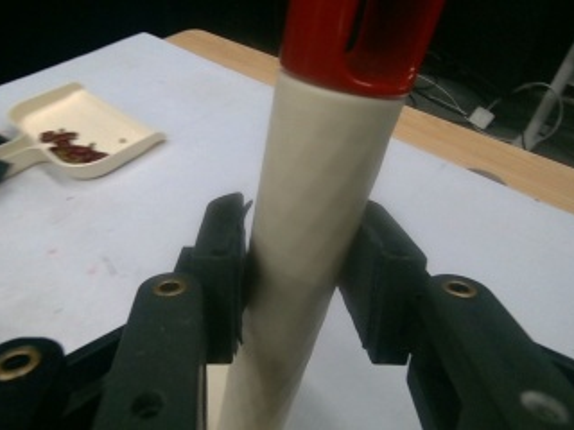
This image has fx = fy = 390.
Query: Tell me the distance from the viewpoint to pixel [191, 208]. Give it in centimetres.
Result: 33.5
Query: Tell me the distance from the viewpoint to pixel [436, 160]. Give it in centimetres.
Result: 38.1
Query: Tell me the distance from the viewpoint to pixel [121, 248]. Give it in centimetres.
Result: 30.2
